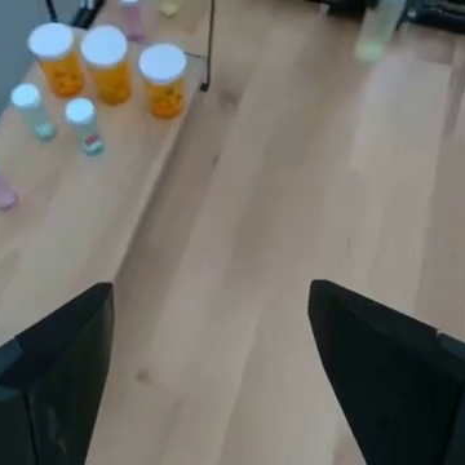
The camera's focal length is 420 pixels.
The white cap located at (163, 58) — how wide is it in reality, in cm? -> 4.5 cm wide.
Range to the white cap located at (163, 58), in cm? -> About 40.4 cm from the camera.
